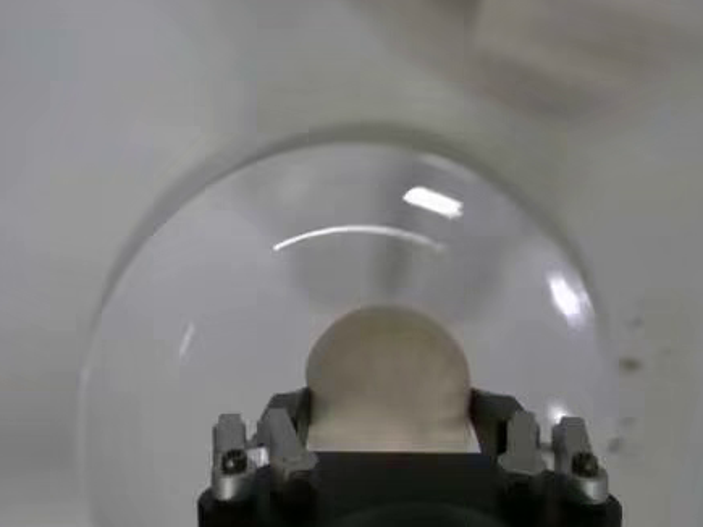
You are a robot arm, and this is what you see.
| nearer of the plate seen at (168, 349) and the surface at (661, 23) | The plate seen at (168, 349). |
| sensor-to-surface at (338, 63) distance | 34.6 cm. |
| estimated depth of the surface at (496, 141) | 35.8 cm. |
| estimated depth of the surface at (151, 286) | 30.9 cm. |
| measured depth of the surface at (522, 396) | 34.1 cm. |
